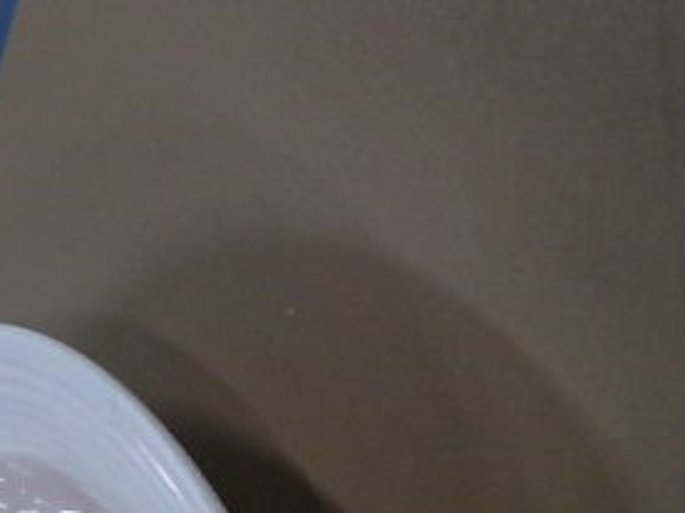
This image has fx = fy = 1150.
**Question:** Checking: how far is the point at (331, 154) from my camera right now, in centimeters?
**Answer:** about 21.5 centimeters

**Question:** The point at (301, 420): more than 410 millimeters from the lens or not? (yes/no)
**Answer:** no

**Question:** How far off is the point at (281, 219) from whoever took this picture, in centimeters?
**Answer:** about 22.5 centimeters

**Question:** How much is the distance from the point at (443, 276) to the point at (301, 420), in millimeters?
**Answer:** about 46 millimeters

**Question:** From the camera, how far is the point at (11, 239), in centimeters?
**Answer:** about 29.8 centimeters

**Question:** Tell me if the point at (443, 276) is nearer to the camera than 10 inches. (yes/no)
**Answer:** yes

